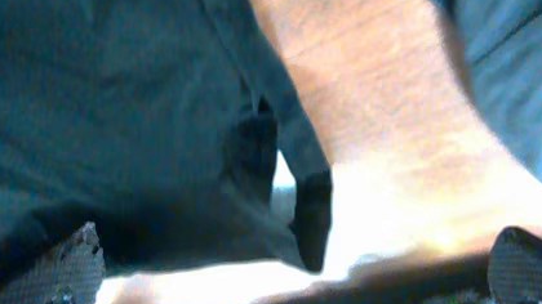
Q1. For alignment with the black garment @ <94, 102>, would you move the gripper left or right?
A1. Left

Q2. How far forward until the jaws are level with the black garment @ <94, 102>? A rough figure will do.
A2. Approx. 15cm

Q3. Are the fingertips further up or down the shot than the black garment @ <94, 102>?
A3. Down

